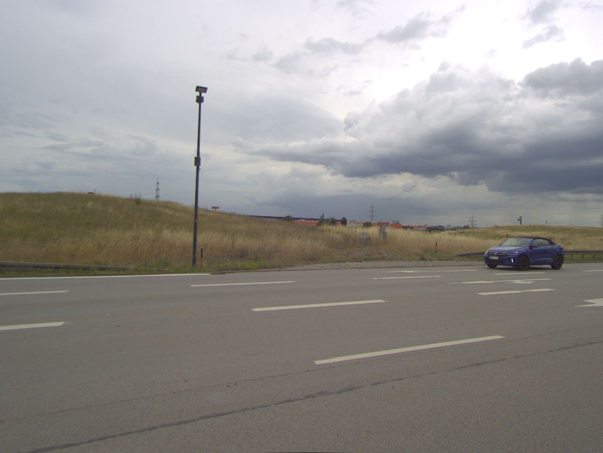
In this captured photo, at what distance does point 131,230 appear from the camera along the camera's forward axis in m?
19.3

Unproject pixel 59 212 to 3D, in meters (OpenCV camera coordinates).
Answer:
(-17.08, -0.96, 26.62)

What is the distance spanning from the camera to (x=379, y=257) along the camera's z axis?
67.6 ft

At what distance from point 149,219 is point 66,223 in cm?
625

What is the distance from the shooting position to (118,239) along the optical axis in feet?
59.8

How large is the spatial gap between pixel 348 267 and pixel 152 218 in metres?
19.1

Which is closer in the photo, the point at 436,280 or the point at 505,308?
the point at 505,308

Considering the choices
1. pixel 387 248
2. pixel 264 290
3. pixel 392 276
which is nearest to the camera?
pixel 264 290

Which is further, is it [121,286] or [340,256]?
[340,256]

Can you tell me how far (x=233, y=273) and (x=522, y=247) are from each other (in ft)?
44.5

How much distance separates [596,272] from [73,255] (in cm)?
2188

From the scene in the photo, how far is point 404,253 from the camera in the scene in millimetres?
22304

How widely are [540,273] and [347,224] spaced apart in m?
25.0

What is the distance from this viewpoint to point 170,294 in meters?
8.42

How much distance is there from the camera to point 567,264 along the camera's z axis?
62.3 feet

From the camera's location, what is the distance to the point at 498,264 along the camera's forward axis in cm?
1840

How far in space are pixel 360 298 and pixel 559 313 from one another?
12.6 ft

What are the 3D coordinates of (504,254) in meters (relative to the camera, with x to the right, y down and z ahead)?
(9.82, 1.31, 17.72)

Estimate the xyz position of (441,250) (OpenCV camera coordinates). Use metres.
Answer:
(9.42, 1.52, 24.80)

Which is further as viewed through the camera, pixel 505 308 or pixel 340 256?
pixel 340 256

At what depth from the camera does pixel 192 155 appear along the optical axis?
15192 mm

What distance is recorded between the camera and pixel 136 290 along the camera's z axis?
8771 mm

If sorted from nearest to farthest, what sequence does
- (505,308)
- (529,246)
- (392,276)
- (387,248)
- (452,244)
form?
(505,308), (392,276), (529,246), (387,248), (452,244)
